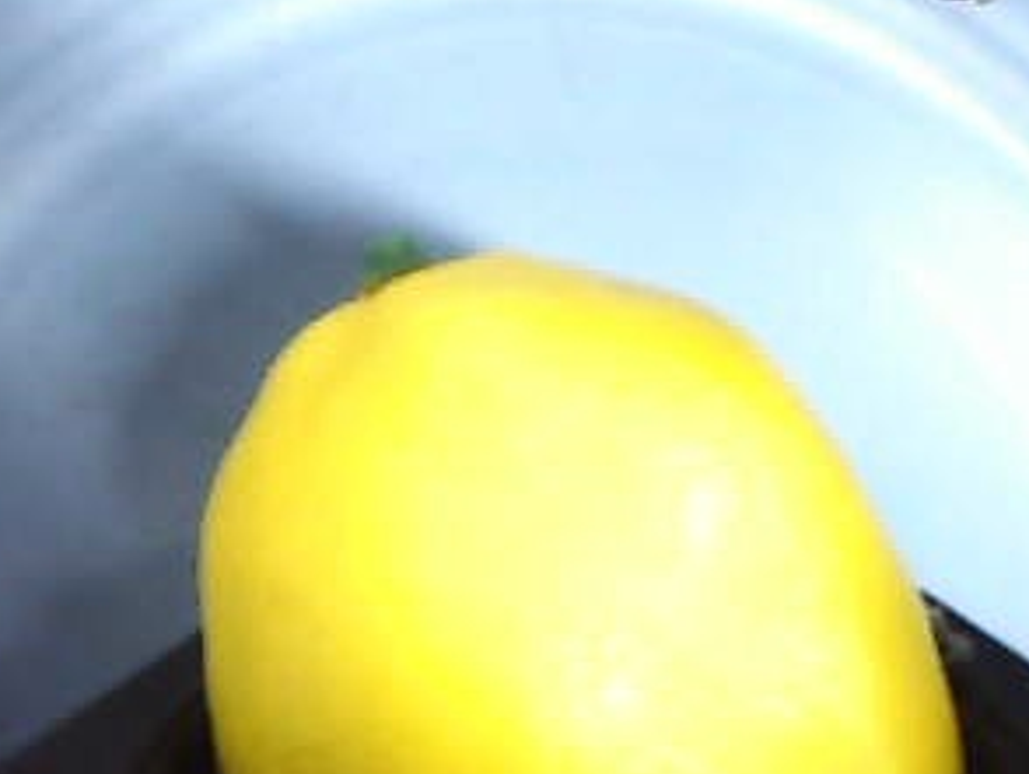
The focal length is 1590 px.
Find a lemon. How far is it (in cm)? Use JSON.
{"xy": [579, 712], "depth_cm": 9.1}
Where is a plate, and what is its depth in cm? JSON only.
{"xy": [841, 117], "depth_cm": 21.1}
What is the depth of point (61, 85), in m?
0.186
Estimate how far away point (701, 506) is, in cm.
9.7
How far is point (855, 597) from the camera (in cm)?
10.1
